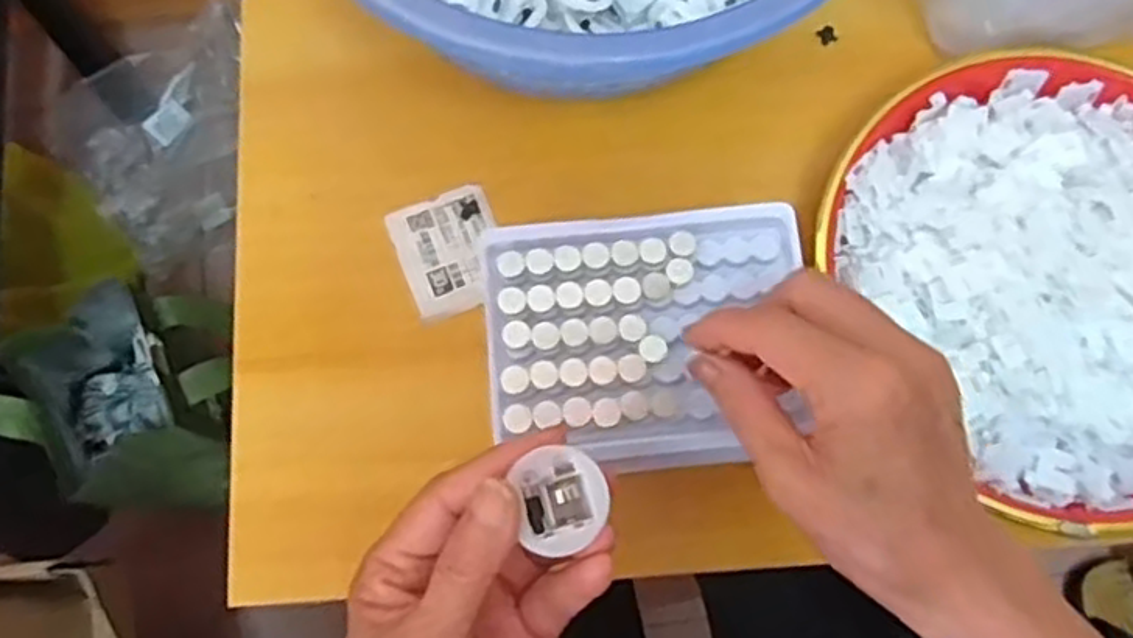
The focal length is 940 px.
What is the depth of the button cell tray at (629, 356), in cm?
37.1
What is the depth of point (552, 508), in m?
0.285
